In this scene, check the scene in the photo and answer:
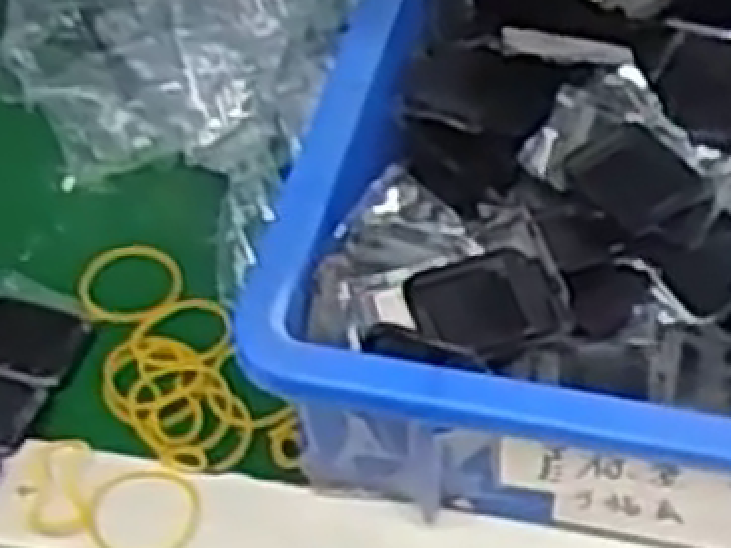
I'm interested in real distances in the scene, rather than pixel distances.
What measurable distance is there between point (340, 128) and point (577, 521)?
0.147m

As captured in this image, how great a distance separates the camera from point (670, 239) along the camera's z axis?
1.554 ft

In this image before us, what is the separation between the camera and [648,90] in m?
0.519

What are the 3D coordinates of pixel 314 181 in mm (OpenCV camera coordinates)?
(-15, -28, 480)

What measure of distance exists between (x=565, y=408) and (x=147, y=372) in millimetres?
166

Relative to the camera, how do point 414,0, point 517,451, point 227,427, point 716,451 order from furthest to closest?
point 414,0
point 227,427
point 517,451
point 716,451

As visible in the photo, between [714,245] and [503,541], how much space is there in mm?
113

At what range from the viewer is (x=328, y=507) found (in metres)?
0.485

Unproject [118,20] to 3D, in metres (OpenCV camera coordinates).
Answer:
(-0.089, -0.092, 0.582)

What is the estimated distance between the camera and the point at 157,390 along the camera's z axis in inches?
20.45

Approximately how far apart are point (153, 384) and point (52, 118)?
0.414 feet

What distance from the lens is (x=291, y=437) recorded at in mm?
501

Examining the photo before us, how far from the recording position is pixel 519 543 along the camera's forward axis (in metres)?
0.477

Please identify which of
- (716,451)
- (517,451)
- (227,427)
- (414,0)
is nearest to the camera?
(716,451)

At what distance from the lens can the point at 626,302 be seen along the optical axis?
461 millimetres

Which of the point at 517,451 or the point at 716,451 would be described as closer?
the point at 716,451

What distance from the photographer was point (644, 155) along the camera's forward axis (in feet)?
1.626

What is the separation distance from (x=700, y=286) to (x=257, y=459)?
0.503 ft

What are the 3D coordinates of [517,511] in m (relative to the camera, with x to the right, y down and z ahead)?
(0.047, 0.074, 0.475)

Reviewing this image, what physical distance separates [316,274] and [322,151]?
0.048 meters

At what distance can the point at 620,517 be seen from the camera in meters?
0.464

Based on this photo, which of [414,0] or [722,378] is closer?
[722,378]

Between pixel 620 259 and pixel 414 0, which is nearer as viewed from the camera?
pixel 620 259
